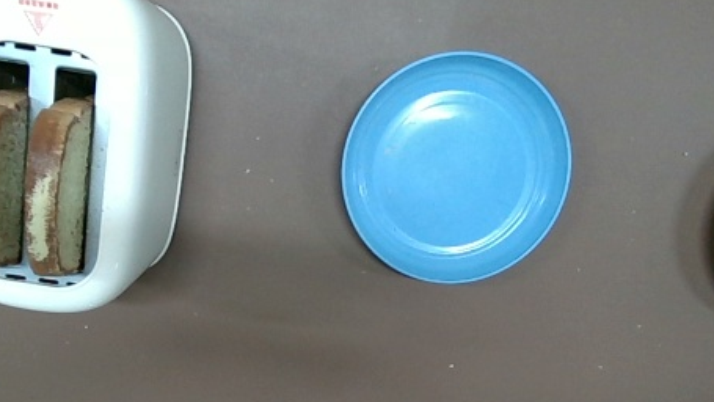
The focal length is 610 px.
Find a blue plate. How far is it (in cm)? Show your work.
Pixel: (457, 153)
Edge pixels: (456, 52), (456, 281)
Size in pixels = 281 - 52 = 229 px
Actual size ~ 19.7 cm
Depth = focal length * actual size / size in pixels = 610 * 19.7 / 229 = 52.5 cm
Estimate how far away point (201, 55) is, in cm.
52.1
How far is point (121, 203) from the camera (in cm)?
39.2
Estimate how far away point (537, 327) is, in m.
0.582
